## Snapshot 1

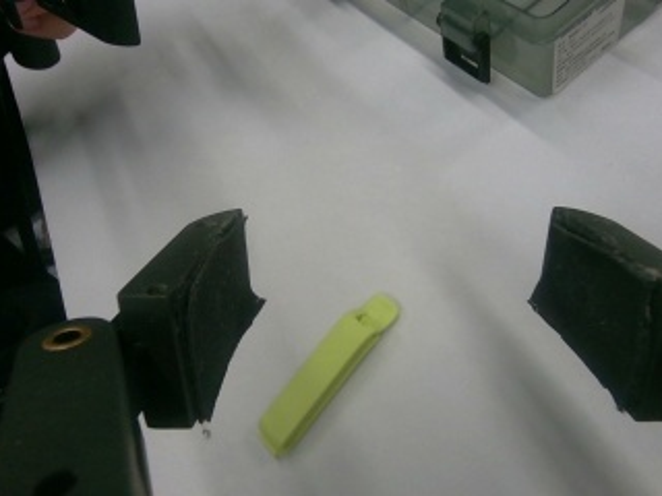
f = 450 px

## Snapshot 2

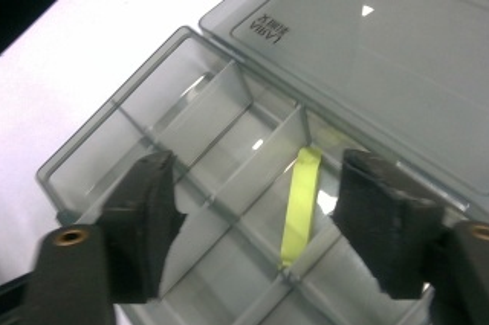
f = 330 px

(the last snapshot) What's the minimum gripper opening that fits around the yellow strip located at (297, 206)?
14 mm.
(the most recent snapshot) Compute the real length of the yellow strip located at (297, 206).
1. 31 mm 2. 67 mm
2.
